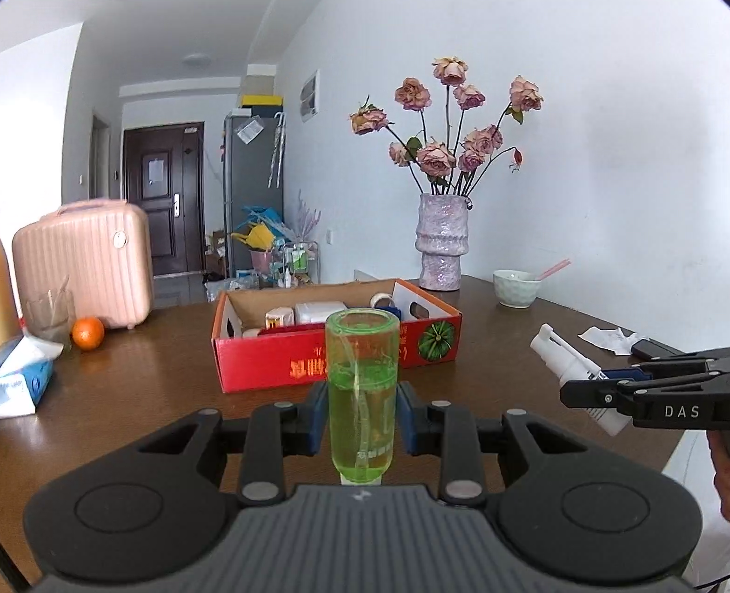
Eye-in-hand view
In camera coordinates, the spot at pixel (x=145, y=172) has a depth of 385.2 centimeters.
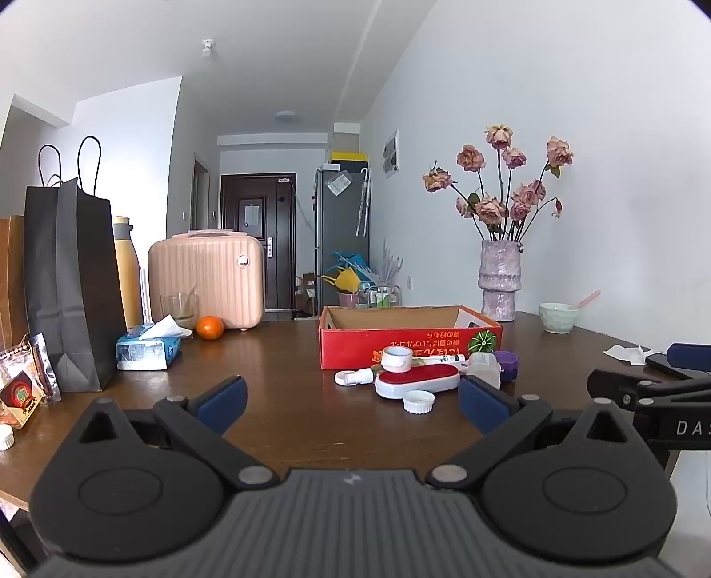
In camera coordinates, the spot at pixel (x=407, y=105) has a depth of 220.8 centimeters.
